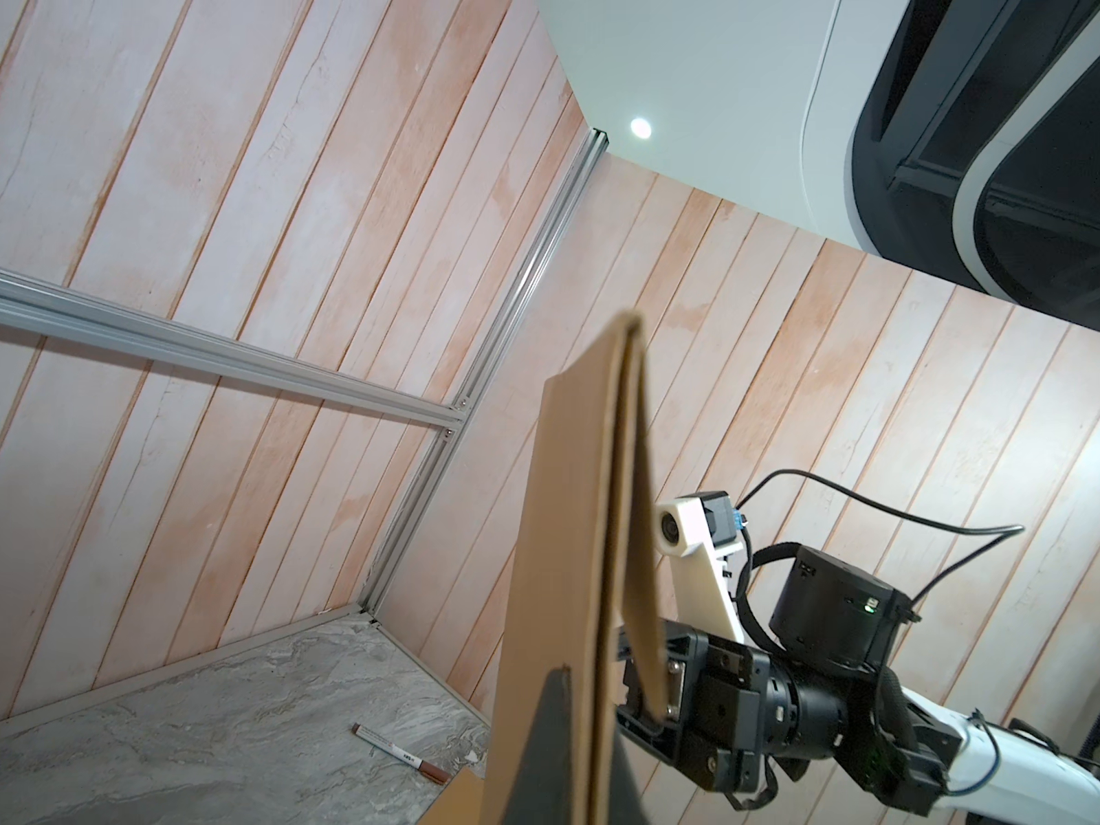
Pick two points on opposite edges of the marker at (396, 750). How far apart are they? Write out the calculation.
Actual size ≈ 14.0 cm
Opposite edges: (353, 724), (447, 781)
Size in the image = √((447 − 353)² + (781 − 724)²) = 110 px
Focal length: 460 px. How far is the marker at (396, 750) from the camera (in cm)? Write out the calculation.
Depth = focal length × actual size / size in the image = 460 × 14.0 / 110 = 58.5 cm
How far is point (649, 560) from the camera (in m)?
0.099
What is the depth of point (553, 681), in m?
0.088
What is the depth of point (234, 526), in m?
0.583
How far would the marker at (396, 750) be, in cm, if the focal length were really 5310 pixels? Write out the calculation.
Depth = focal length × actual size / size in the image = 5310 × 14.0 / 110 = 675.8 cm
